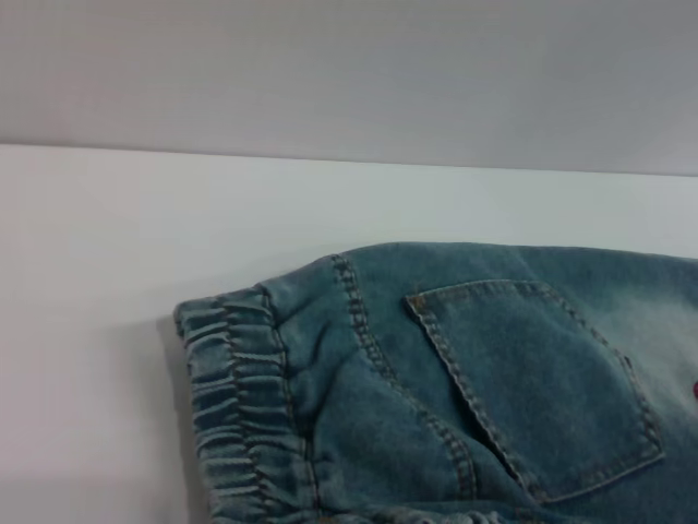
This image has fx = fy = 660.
How much distance separates the camera from the spot at pixel (247,19)? Give it in cm. Tell me briefly.
It's about 31.6 cm away.

What's the distance to the spot at pixel (80,114) from the camera position? Give it in cm. Tell me briefly.
Roughly 33.6 cm.

Which would the camera see as farther away: the spot at pixel (20,352) or the spot at pixel (116,60)? Tell me briefly.
Farther: the spot at pixel (116,60)

